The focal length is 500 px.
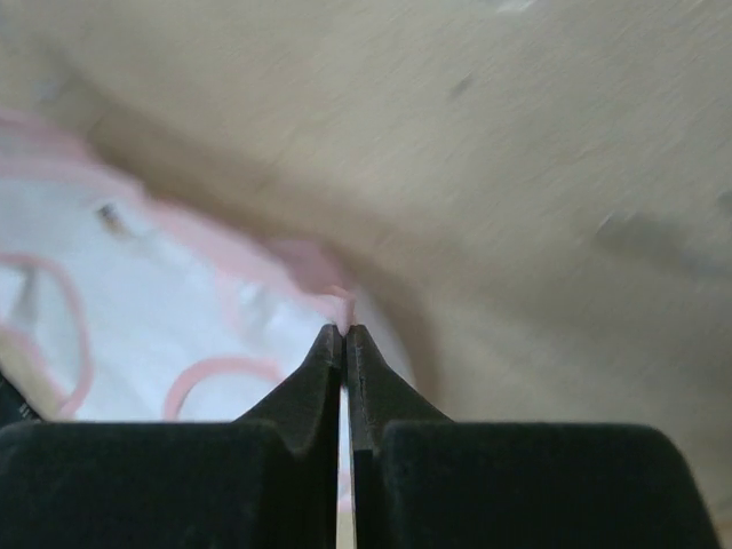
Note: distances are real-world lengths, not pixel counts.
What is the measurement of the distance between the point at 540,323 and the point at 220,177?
0.13 m

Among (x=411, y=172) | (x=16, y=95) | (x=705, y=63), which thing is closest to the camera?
(x=705, y=63)

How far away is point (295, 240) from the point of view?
0.596 feet

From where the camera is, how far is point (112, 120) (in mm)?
205

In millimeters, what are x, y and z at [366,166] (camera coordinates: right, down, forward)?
(0, -34, 158)

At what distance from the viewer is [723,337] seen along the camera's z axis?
0.427 ft

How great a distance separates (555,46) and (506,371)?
96mm

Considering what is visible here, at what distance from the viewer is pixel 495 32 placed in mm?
128

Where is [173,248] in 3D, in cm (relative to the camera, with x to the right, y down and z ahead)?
(-7.5, -1.0, 19.0)

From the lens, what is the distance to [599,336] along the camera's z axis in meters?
0.14

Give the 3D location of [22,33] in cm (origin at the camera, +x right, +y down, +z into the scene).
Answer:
(-15.0, -10.5, 21.1)

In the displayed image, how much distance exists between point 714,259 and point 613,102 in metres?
0.05

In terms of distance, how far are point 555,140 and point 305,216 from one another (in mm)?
85

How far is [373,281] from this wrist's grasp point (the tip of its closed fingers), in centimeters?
3.1

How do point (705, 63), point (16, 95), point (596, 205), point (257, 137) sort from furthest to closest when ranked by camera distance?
point (16, 95), point (257, 137), point (596, 205), point (705, 63)

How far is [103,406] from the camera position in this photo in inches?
10.13

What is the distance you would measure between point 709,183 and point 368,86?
0.302 feet

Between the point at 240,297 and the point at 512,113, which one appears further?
the point at 240,297

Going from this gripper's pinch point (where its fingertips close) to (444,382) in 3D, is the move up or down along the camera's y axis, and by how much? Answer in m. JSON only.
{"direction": "down", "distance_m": 0.021}

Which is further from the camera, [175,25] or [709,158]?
[175,25]

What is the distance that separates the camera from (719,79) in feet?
0.36

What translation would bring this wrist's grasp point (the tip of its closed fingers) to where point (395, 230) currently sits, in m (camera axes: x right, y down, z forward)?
(0.016, -0.032, 0.013)

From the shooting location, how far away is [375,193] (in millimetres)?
161

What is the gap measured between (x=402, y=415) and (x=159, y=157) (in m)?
0.17

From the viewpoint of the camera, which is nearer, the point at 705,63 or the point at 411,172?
the point at 705,63

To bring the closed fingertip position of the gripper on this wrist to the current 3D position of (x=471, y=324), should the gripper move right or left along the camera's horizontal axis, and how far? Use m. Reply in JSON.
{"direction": "right", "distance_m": 0.041}

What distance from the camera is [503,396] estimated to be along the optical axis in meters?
0.17
